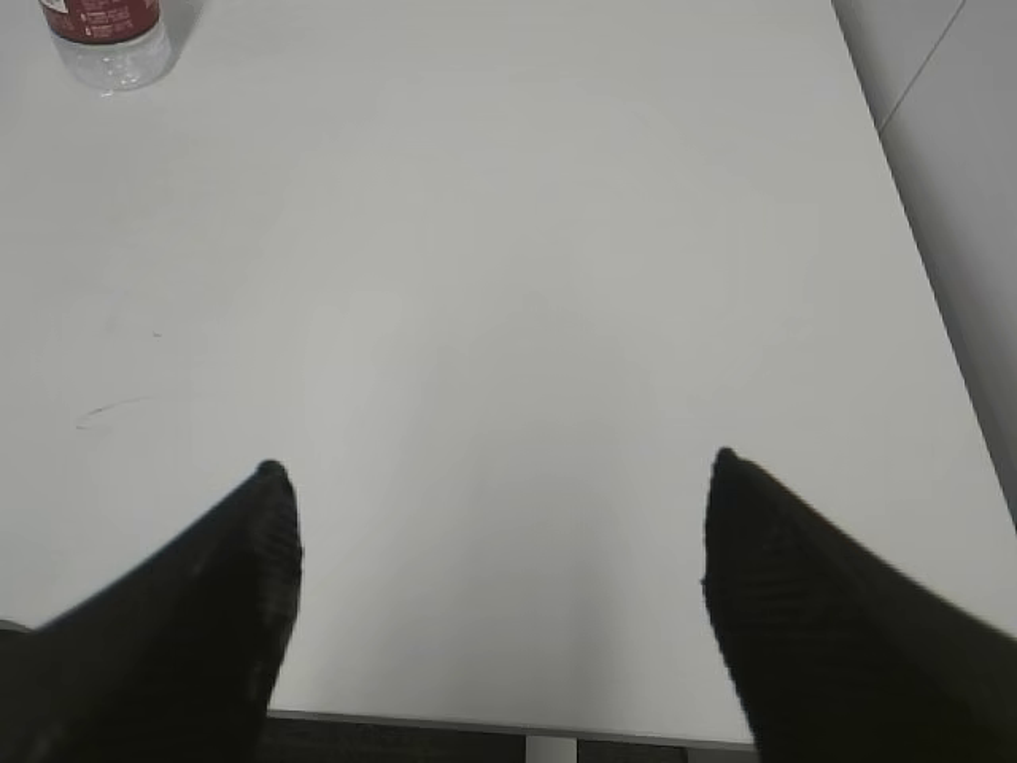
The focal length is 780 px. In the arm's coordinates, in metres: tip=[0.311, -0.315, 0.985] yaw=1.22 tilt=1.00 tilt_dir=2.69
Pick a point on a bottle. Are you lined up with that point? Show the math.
Bottle: at (115, 46)
Spot straight below the gripper: (407, 724)
Offset right in the picture ≈ -0.187 m
Offset up in the picture ≈ 0.351 m
Picture right, in the arm's axes = (cos(yaw), sin(yaw)) = (cos(1.22), sin(1.22)) = (0.344, 0.939)
Picture up, in the arm's axes = (-sin(yaw), cos(yaw)) = (-0.939, 0.344)
Move = offset right · picture right + offset up · picture up = -0.187 · (0.344, 0.939) + 0.351 · (-0.939, 0.344) = (-0.394, -0.055) m
New position = tip + move = (0.311, -0.315) + (-0.394, -0.055) = (-0.083, -0.370) m
Length of the move = √((-0.394)² + (-0.055)²) = 0.398 m
Lined up (within 0.02 m)? 0.398 ≥ 0.02, so no
